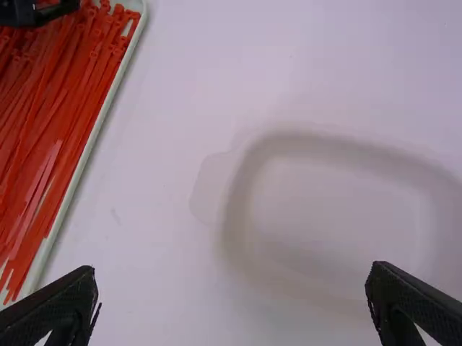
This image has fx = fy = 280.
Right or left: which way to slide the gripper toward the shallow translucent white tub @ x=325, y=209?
right

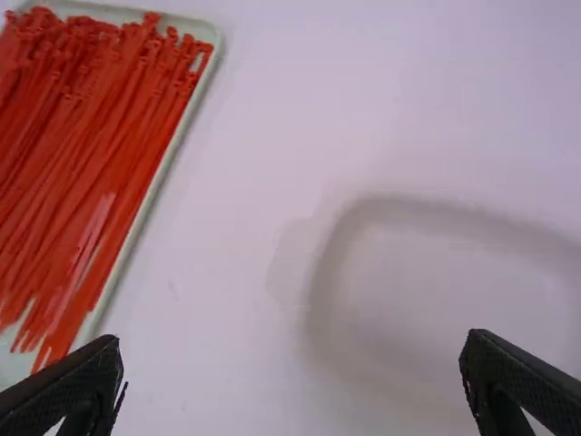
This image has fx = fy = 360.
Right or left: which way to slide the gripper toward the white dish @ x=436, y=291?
right

